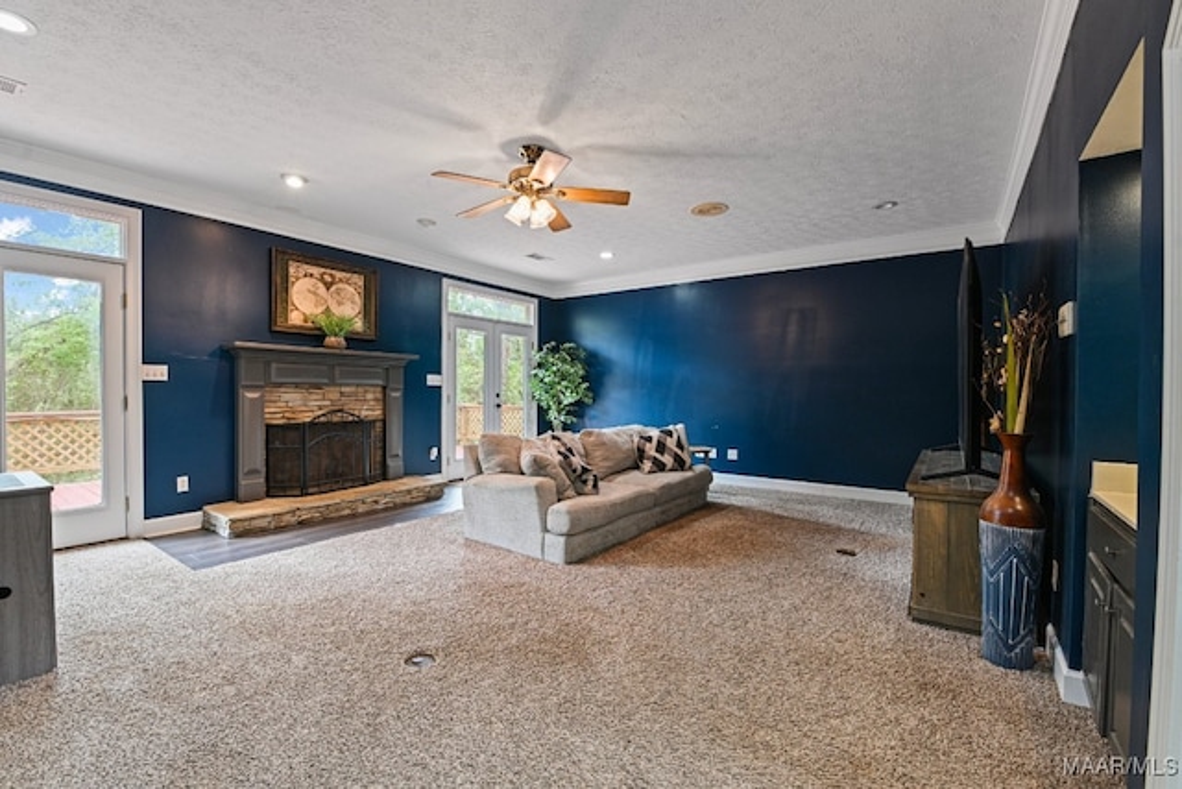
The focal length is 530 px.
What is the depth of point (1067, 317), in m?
2.156
